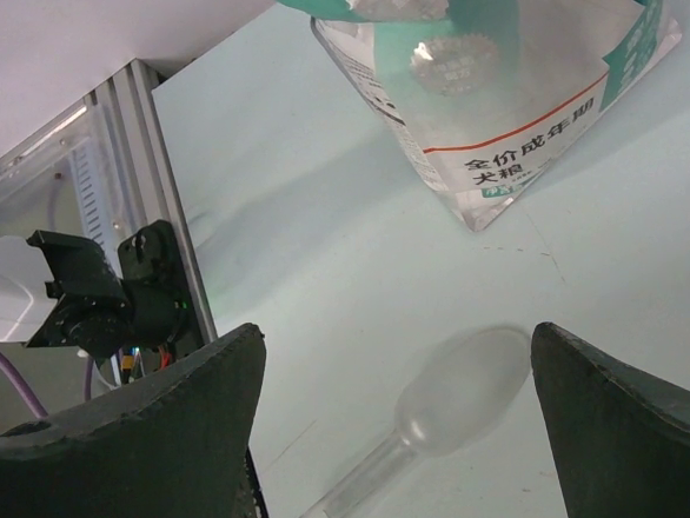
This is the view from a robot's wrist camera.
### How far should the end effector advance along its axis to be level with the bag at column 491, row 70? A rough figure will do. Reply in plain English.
Ignoring sideways offset, the bag at column 491, row 70 is ahead of the fingertips along the approach axis by 15 cm.

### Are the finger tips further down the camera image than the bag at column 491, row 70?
Yes.

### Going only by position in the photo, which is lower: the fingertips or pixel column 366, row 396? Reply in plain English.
Pixel column 366, row 396 is lower in the photo.

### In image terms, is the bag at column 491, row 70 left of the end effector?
No.

